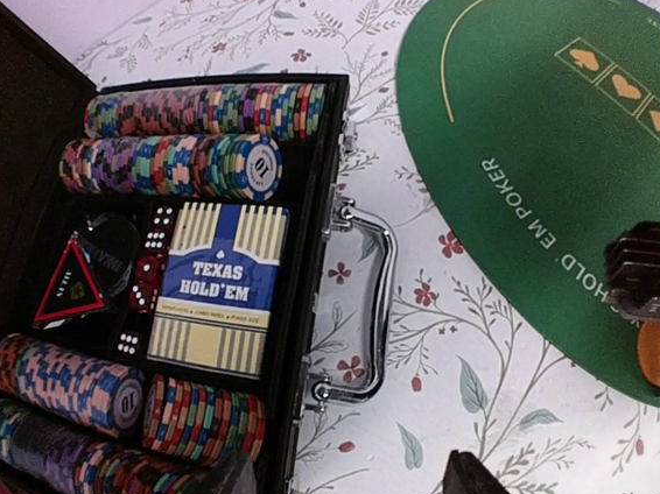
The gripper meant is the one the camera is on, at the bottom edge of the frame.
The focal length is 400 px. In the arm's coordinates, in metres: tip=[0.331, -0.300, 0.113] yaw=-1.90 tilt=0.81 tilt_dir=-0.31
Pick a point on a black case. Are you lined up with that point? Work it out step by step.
Black case: pixel (34, 96)
Spot straight below the gripper: (356, 445)
Offset right in the image ≈ -0.234 m
Offset up in the image ≈ 0.212 m
Image right, in the arm's axes = (cos(yaw), sin(yaw)) = (cos(-1.90), sin(-1.90)) = (-0.323, -0.946)
Image up, in the arm's axes = (-sin(yaw), cos(yaw)) = (0.946, -0.323)
Move = offset right * image right + offset up * image up = -0.234 * (-0.323, -0.946) + 0.212 * (0.946, -0.323) = (0.276, 0.153) m
Goal = tip + move = (0.331, -0.300) + (0.276, 0.153) = (0.607, -0.147) m
Length of the move = sqrt(0.276^2 + 0.153^2) = 0.316 m
Lined up (within 0.02 m)? 0.316 >= 0.02, so no
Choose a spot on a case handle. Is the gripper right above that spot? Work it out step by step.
Case handle: pixel (348, 218)
Spot straight below the gripper: (356, 445)
Offset right in the image ≈ -0.004 m
Offset up in the image ≈ 0.117 m
Image right, in the arm's axes = (cos(yaw), sin(yaw)) = (cos(-1.90), sin(-1.90)) = (-0.323, -0.946)
Image up, in the arm's axes = (-sin(yaw), cos(yaw)) = (0.946, -0.323)
Move = offset right * image right + offset up * image up = -0.004 * (-0.323, -0.946) + 0.117 * (0.946, -0.323) = (0.112, -0.034) m
Goal = tip + move = (0.331, -0.300) + (0.112, -0.034) = (0.443, -0.334) m
Length of the move = sqrt(0.112^2 + (-0.034)^2) = 0.117 m
Lined up (within 0.02 m)? 0.117 >= 0.02, so no
